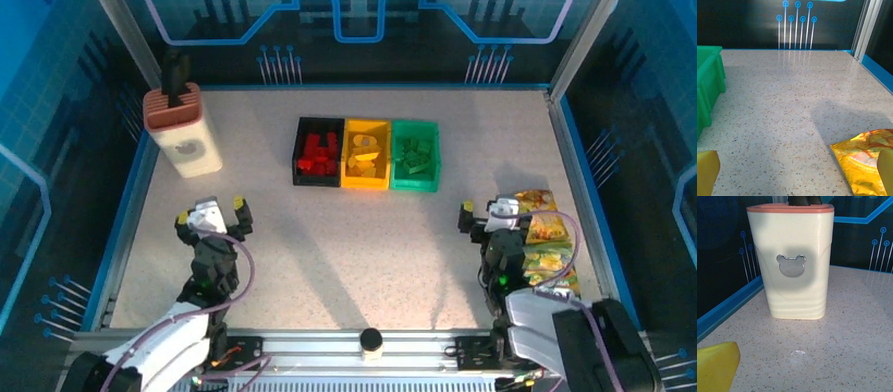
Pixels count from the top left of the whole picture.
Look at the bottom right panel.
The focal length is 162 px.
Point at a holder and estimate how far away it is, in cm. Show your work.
Position in the image: (793, 263)
Opposite edges: (760, 266), (830, 251)
Size in pixels = √((830 − 760)² + (266 − 251)²) = 72 px
Real size ≈ 12.0 cm
Distance = focal length × real size / size in pixels = 162 × 12.0 / 72 = 27.0 cm
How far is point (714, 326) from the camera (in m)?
0.32
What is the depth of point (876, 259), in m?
0.54
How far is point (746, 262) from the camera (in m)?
0.46
